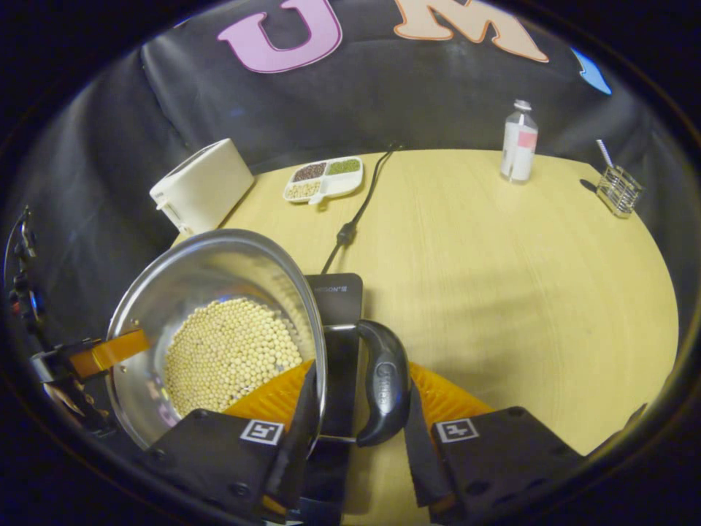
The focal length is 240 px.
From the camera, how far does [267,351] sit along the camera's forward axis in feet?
0.64

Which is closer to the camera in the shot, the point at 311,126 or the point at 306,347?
the point at 306,347

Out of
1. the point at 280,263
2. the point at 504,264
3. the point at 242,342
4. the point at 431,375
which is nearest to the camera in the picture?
the point at 431,375

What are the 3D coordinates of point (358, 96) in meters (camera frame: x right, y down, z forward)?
(0.014, -0.421, 0.400)

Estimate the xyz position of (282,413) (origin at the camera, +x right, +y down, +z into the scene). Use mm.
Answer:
(-30, 75, 80)

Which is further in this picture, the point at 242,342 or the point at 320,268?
the point at 320,268

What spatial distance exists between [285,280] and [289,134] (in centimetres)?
50.9

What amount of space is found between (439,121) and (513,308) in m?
0.48

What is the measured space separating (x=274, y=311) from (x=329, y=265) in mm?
113

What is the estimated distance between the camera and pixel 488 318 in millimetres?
223

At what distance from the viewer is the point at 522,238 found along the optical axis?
27.7 centimetres

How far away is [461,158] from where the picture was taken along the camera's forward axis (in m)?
0.44

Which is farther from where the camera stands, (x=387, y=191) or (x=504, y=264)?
(x=387, y=191)

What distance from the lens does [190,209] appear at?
339 millimetres

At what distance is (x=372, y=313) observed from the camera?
0.26 metres

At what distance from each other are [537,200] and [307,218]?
1.394 ft

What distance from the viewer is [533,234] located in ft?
0.90

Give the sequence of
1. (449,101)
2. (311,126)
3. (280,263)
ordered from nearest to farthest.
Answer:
1. (280,263)
2. (449,101)
3. (311,126)

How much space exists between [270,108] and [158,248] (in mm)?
464

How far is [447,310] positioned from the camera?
243 millimetres

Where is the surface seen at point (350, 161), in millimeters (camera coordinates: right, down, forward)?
(0, -254, 474)

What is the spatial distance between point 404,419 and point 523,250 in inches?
11.76

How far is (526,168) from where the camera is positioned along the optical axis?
0.31 m
